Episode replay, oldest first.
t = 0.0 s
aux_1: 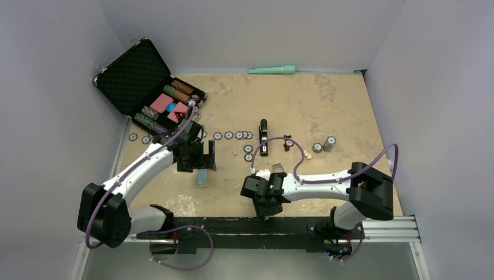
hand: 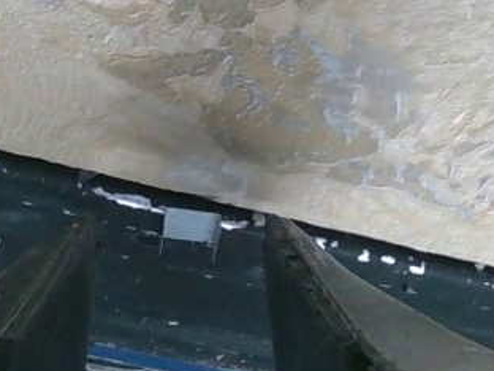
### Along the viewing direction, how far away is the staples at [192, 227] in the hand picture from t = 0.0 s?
16.1 centimeters

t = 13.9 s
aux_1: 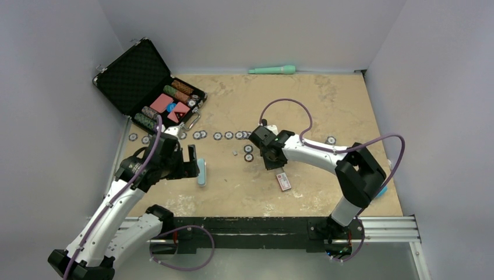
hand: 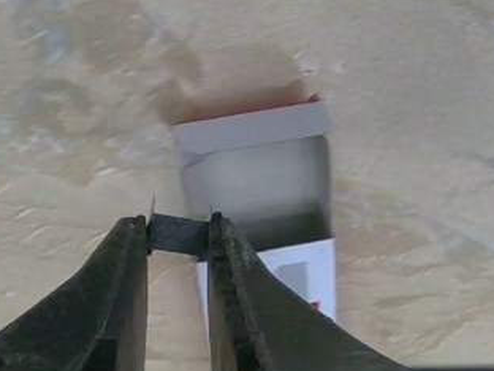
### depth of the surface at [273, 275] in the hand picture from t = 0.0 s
13.6 centimeters

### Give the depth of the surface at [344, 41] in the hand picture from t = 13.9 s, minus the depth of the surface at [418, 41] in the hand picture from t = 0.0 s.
3.9 centimeters

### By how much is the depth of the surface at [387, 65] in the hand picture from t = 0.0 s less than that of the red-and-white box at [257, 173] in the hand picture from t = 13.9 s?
4.6 centimeters

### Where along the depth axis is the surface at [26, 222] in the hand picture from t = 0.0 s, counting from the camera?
16.0 centimeters

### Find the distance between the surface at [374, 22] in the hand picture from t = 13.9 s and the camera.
16.8 centimeters

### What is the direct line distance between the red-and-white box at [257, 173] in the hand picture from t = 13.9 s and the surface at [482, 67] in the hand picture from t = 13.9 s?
6.3 centimeters

